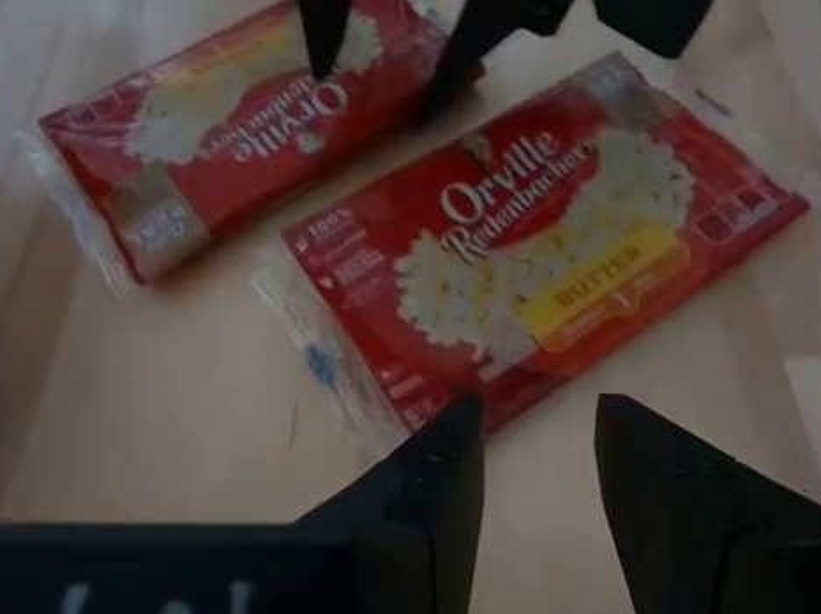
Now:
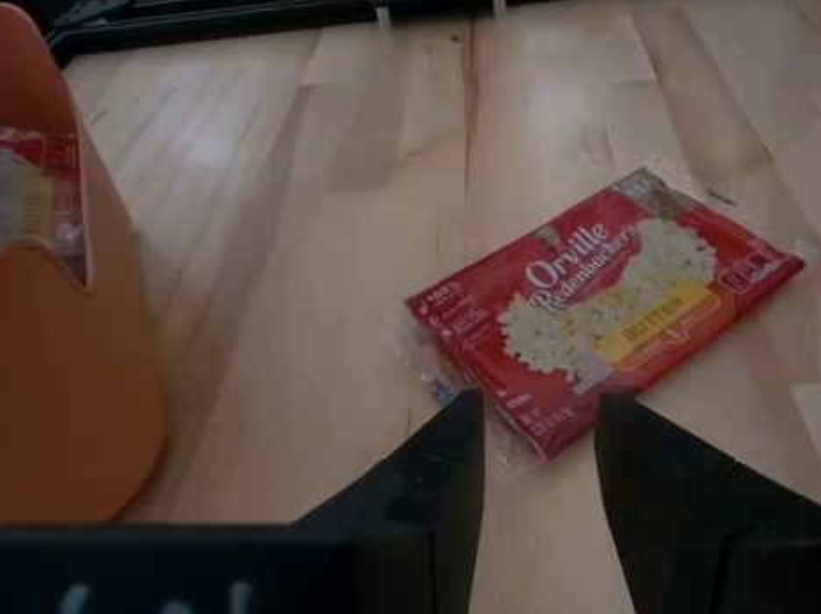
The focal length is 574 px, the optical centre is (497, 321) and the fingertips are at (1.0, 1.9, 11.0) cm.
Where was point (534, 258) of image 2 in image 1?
[454, 179]
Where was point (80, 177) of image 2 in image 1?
out of view
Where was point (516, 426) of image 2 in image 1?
[401, 423]
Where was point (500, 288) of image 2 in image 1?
[404, 221]
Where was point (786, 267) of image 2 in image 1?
[784, 211]
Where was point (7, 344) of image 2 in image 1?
out of view
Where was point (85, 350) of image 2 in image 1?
out of view
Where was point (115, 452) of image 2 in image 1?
out of view
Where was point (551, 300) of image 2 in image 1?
[469, 243]
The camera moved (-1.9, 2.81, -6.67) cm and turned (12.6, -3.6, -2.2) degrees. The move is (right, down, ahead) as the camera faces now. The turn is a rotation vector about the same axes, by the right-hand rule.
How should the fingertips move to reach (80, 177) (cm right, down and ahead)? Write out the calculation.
In image 1: out of view, so can't triangulate
Depth by eye ≈ 25.6 cm
Right of the camera ≈ -18.9 cm
Down from the camera ≈ -6.5 cm
Offset = (right, down, depth) − fingertips = (-18.9, -6.5, 25.6) − (1.0, 1.9, 11.0) = (-19.9, -8.4, 14.6) cm
Would the fingertips close on that exact spot? no
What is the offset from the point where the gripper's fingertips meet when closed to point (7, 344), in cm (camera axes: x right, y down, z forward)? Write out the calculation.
In image 1: out of view, so can't triangulate
Depth by eye ≈ 15.9 cm
Right of the camera ≈ -13.8 cm
Down from the camera ≈ 0.7 cm
Offset = (right, down, depth) − fingertips = (-13.8, 0.7, 15.9) − (1.0, 1.9, 11.0) = (-14.8, -1.2, 4.9) cm
Would the fingertips close on that exact spot? no
